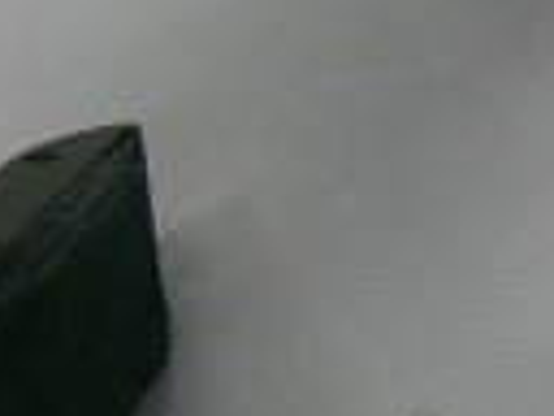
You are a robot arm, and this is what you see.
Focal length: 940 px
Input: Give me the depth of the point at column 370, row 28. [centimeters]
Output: 11.8 cm
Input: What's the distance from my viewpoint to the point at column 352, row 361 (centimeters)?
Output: 10.1 cm
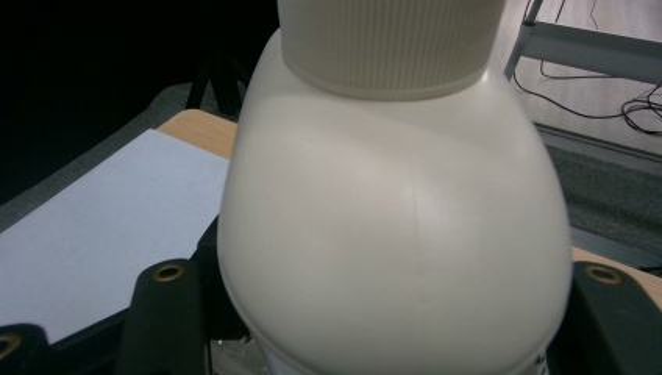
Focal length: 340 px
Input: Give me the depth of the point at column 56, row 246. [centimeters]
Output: 34.9 cm
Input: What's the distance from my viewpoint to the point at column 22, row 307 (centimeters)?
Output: 30.6 cm
